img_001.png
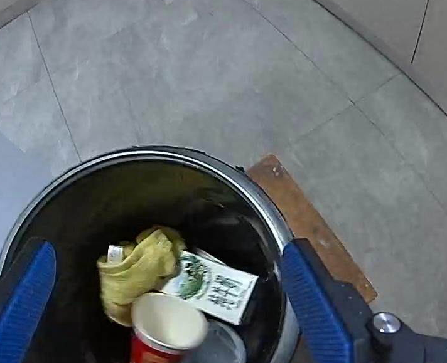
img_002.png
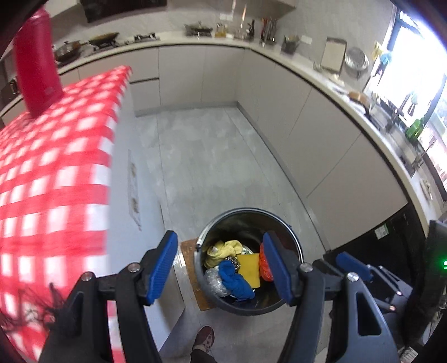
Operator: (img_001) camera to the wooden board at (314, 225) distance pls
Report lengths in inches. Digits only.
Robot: 20.2
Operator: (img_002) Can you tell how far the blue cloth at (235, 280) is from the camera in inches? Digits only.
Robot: 15.2
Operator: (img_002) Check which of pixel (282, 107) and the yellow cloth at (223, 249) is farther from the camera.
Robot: pixel (282, 107)
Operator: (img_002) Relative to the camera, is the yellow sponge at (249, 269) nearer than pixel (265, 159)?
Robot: Yes.
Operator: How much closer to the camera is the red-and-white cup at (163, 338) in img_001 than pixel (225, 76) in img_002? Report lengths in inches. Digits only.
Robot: 46.3
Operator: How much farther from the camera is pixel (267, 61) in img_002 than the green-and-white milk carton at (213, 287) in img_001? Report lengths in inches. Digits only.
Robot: 28.1
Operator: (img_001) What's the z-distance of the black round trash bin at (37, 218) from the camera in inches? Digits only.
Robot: 11.9
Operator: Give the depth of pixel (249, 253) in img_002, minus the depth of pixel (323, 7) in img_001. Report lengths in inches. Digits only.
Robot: -31.3
